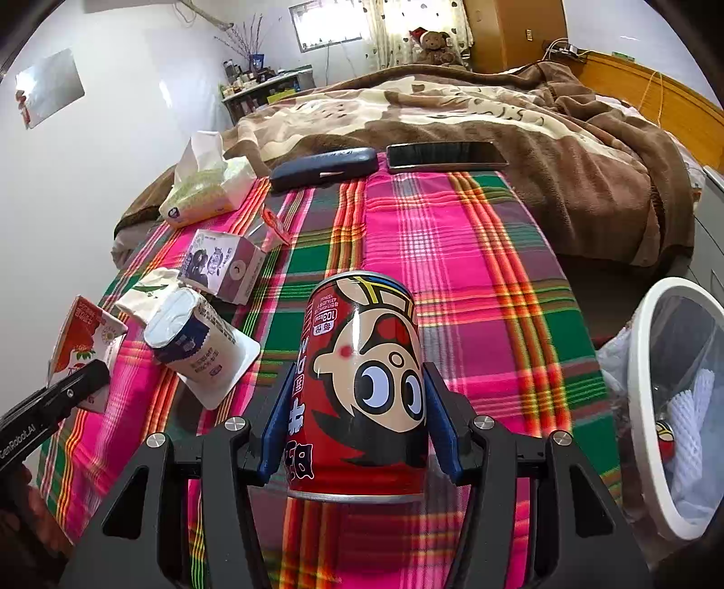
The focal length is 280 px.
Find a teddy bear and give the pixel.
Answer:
(436,45)

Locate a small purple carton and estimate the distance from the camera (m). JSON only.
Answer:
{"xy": [226, 266], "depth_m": 0.194}

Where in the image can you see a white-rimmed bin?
(642,407)

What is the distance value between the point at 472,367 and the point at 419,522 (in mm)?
90

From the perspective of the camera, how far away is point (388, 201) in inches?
10.69

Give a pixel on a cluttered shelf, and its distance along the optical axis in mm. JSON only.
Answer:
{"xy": [266, 88], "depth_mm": 1782}

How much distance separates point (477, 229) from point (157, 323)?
0.253 m

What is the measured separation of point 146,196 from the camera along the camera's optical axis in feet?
1.905

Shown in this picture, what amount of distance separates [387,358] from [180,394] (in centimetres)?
17.5

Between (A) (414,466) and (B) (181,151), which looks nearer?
(A) (414,466)

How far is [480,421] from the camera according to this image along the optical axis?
0.240 feet

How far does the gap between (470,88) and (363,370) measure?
1273 millimetres

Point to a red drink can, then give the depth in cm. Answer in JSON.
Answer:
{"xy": [363, 384], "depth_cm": 8.5}

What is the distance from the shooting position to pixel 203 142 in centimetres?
29.3

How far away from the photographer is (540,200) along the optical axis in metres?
0.431

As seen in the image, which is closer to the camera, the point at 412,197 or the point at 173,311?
the point at 173,311

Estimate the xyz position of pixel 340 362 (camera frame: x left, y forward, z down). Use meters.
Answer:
(0.005, 0.090, 0.020)

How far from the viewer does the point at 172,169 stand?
621mm

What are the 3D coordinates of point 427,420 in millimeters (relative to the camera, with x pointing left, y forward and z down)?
(-27, 93, 43)

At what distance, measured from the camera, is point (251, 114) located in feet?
3.410

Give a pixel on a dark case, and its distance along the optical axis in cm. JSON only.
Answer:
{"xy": [322, 169], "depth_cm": 32.1}

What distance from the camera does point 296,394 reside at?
9.4 centimetres

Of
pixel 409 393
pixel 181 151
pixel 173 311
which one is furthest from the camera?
pixel 181 151
